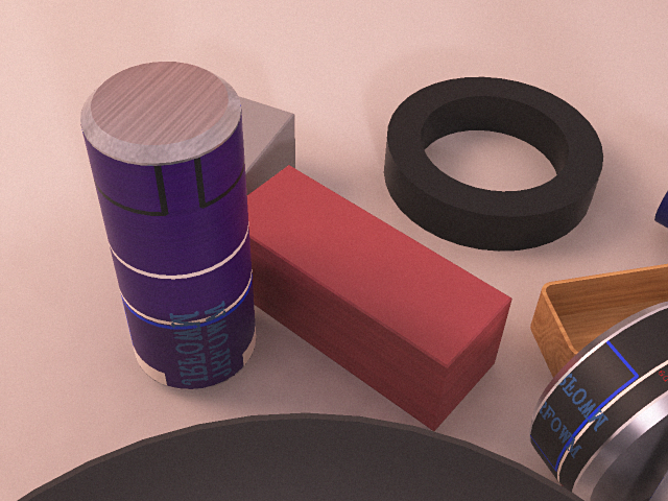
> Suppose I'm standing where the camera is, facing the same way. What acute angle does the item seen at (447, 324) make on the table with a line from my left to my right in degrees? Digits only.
40
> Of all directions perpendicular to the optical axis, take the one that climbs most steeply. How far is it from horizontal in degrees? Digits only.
43
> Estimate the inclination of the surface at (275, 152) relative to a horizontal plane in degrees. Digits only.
90
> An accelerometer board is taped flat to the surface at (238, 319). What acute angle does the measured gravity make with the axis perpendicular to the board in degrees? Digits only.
90
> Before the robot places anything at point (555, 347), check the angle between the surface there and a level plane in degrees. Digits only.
90
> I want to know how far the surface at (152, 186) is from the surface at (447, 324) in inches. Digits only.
5.0
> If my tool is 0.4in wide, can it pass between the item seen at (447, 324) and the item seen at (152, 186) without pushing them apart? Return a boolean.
False
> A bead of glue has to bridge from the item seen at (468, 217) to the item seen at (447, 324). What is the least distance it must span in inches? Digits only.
1.8
